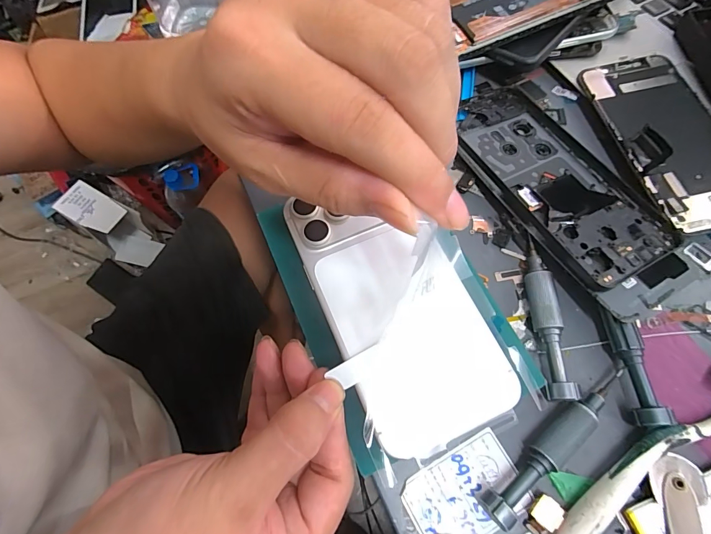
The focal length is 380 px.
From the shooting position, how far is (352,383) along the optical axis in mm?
194

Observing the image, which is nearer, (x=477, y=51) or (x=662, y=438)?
(x=662, y=438)

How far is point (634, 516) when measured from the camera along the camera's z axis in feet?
0.600

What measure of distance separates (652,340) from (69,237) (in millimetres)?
1319

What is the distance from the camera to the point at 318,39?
11.8 centimetres

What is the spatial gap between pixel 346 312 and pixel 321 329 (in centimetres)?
1.7

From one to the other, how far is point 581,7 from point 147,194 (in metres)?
0.894

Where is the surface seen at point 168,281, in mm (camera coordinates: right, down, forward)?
(-243, 19, 492)

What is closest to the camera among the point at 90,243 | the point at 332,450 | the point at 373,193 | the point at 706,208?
the point at 373,193

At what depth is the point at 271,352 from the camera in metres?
0.207

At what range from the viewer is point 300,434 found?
16.1 centimetres

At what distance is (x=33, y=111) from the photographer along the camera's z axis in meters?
0.278

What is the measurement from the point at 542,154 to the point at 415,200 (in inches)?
7.42

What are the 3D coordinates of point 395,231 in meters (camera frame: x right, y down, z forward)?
(0.024, -0.021, 0.227)

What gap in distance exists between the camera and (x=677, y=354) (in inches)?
8.61

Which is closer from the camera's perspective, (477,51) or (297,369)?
(297,369)

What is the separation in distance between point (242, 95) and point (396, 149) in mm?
54

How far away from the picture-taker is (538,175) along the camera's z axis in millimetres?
261

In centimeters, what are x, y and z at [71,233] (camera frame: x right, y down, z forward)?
(-81.5, -9.5, 108.6)

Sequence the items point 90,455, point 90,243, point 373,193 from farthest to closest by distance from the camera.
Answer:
point 90,243
point 90,455
point 373,193

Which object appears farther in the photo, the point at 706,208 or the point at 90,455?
the point at 90,455

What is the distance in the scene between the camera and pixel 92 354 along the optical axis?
1.103 feet

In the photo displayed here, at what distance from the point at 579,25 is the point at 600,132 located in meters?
0.094
